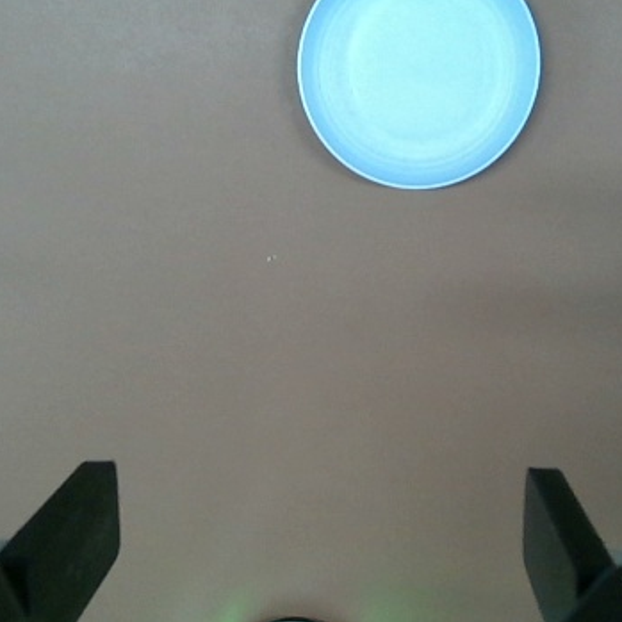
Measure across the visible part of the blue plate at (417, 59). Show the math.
True span ≈ 19.8 cm
Edges: (298, 65), (539, 65)
Span in the image = 539 − 298 = 241 px
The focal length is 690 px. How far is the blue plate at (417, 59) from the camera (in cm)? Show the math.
Distance = focal length × true span / span in the image = 690 × 19.8 / 241 = 56.7 cm
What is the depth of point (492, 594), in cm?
70.2
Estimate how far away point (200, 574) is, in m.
0.716
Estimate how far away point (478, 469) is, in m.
0.672
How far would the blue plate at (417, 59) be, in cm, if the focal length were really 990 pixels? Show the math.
Distance = focal length × true span / span in the image = 990 × 19.8 / 241 = 81.3 cm
